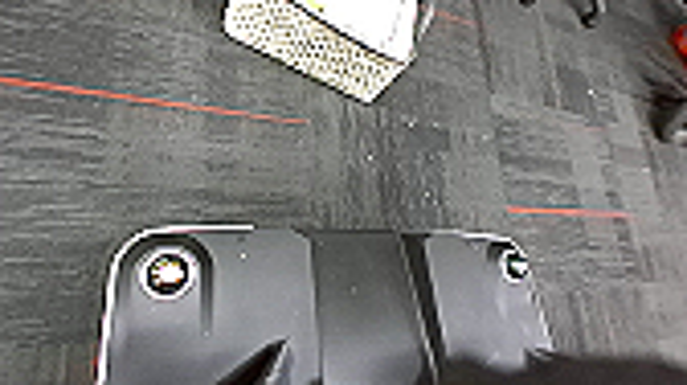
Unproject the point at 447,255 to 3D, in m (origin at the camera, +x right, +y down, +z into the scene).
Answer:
(0.173, 0.085, 0.583)

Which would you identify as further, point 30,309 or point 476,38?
point 476,38

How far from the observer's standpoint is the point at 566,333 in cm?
107.7

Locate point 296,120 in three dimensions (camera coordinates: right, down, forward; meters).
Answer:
(-0.098, -0.189, 0.847)

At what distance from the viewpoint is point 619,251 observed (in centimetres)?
130.1

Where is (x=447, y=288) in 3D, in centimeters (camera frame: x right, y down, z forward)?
(16.8, 13.2, 56.4)

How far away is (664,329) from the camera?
1.312 metres

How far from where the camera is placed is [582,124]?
54.82 inches

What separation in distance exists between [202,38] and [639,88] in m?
1.933

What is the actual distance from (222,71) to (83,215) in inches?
15.56

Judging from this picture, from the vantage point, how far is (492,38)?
126.6cm

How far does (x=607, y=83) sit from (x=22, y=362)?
6.732 feet

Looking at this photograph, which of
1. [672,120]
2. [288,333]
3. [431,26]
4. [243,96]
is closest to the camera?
[288,333]

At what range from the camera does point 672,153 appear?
168.3 cm

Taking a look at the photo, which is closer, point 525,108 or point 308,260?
point 308,260

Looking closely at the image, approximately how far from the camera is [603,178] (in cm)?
136.9

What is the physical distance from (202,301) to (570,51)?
5.569ft

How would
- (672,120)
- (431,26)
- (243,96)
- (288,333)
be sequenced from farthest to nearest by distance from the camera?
(672,120)
(431,26)
(243,96)
(288,333)

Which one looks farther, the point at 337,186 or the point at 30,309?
the point at 337,186

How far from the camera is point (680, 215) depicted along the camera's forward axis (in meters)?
1.580

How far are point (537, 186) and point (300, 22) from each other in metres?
0.904

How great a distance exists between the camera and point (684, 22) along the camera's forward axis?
213.3cm

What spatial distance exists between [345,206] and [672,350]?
135.5cm
